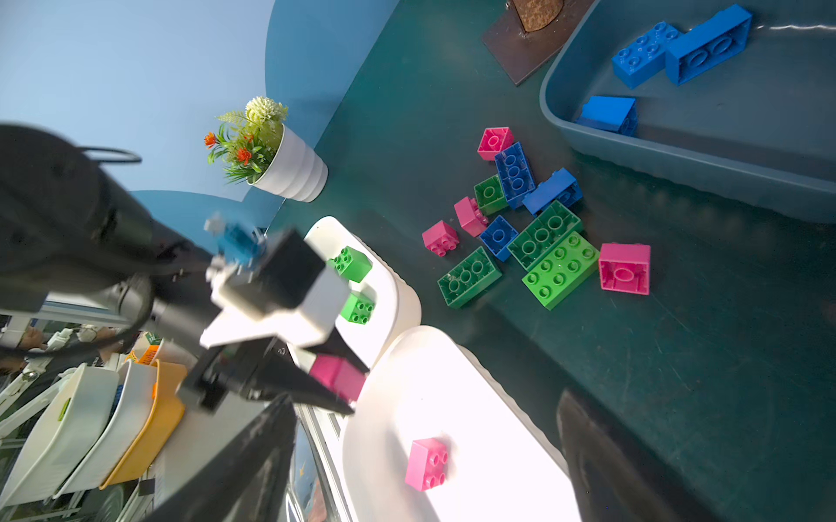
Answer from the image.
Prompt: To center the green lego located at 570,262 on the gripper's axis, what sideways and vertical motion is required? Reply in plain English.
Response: The alignment correction needed for the green lego located at 570,262 in the end effector's frame is 133 mm right and 43 mm down.

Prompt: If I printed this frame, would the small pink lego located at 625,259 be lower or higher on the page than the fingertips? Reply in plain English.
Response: In the frame, the small pink lego located at 625,259 appears higher than the fingertips.

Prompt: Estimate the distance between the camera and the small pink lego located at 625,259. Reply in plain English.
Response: Judging by eye, the small pink lego located at 625,259 is 220 mm from the camera.

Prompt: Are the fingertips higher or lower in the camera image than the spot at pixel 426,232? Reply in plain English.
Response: In the camera image, the fingertips appear lower than the spot at pixel 426,232.

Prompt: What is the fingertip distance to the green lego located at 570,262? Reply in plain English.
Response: Right now, the green lego located at 570,262 is 209 mm from the gripper tips.

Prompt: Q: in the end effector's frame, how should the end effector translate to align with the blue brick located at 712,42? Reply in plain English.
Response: To center the blue brick located at 712,42 on the tool axis, the gripper moves 247 mm right and 115 mm up.

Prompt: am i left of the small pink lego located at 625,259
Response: yes

